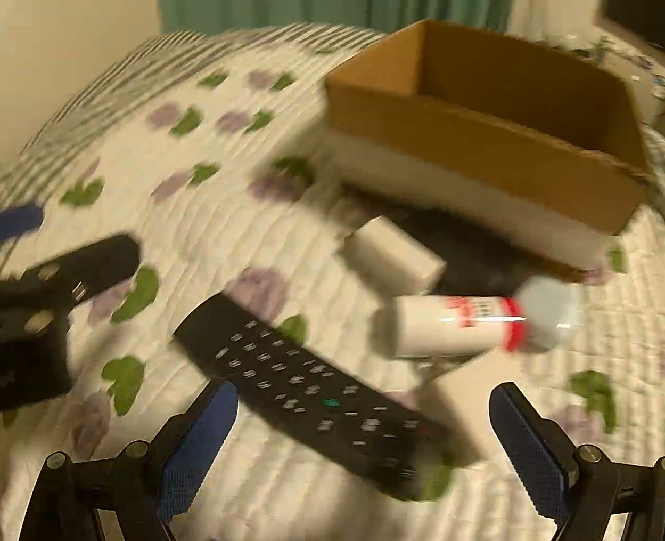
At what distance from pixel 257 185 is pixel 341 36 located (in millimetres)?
438

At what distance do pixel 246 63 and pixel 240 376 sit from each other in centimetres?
42.3

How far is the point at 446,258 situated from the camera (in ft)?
0.633

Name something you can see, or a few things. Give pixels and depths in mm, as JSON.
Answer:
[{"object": "white block", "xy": [391, 256], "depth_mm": 191}, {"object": "brown cardboard box", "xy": [477, 144], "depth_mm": 159}, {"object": "black remote", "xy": [312, 390], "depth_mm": 145}, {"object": "flat pale packet", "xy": [465, 396], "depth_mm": 145}]

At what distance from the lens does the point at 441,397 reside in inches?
5.92

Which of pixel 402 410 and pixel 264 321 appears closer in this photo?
pixel 402 410

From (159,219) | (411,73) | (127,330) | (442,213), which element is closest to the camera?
(127,330)

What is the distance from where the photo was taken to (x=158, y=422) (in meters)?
0.132

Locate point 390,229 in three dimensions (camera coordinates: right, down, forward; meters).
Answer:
(0.035, -0.025, 0.200)

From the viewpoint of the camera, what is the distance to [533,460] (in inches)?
2.63

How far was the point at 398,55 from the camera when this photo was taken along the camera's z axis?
9.92 inches

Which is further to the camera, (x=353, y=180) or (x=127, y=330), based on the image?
(x=353, y=180)

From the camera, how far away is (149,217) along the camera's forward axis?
0.784 ft

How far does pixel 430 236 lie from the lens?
204 millimetres

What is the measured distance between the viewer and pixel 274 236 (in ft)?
0.721

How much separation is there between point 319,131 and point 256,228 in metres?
0.149

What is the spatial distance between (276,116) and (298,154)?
8.0 cm

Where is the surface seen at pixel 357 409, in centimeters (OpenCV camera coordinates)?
(1.1, 6.3, 14.0)
